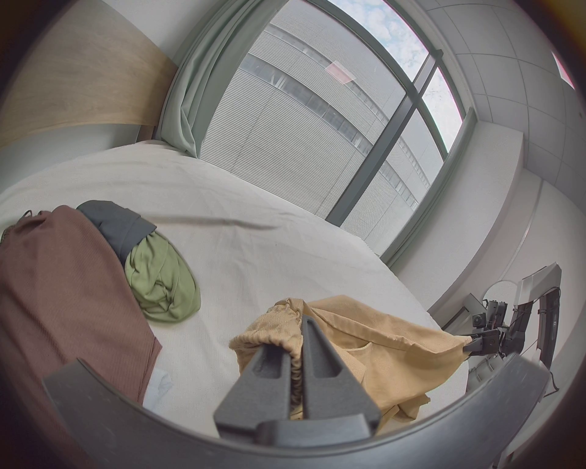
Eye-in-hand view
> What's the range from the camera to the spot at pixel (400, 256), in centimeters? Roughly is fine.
179 cm
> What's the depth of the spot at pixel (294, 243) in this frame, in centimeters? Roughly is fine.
58 cm
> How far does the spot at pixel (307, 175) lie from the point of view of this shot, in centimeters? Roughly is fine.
125 cm
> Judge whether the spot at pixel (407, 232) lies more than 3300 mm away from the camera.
no
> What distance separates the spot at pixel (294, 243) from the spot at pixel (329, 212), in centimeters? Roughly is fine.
102 cm
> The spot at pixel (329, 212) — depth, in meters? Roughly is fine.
1.51 m
